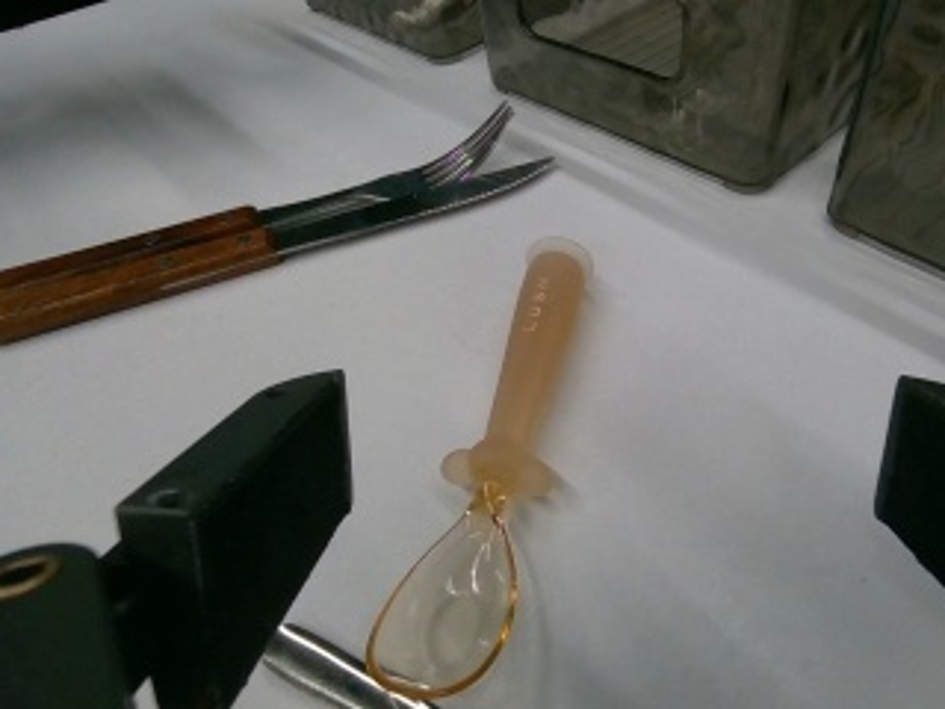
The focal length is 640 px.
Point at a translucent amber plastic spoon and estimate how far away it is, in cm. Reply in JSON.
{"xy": [447, 615], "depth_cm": 13.7}
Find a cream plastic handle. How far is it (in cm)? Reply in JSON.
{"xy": [503, 462], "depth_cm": 15.3}
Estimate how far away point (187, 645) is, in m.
0.062
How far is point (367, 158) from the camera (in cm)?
27.2
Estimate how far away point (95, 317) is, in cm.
22.0
